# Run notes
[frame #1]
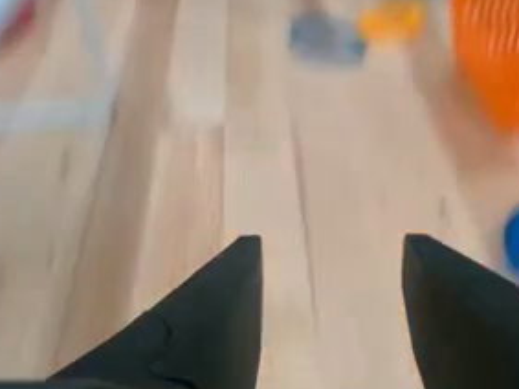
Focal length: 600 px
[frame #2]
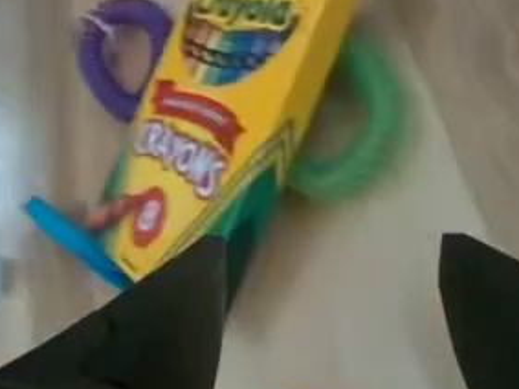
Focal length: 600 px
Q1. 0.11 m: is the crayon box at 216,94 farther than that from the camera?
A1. yes

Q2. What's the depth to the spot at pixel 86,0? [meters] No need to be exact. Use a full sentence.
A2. The z-distance from the camera to the spot at pixel 86,0 is 0.26 m.

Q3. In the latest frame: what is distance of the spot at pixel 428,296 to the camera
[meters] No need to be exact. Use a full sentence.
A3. The distance between the lens and the spot at pixel 428,296 is 0.14 m.

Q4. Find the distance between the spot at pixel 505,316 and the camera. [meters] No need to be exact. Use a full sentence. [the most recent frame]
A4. The distance from the camera to the spot at pixel 505,316 is 0.08 m.

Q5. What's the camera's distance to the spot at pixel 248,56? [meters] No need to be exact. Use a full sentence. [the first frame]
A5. The scene depth at the spot at pixel 248,56 is 0.47 m.

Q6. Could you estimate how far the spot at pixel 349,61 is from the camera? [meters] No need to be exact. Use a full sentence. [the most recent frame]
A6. From the lens, the spot at pixel 349,61 is about 0.16 m away.

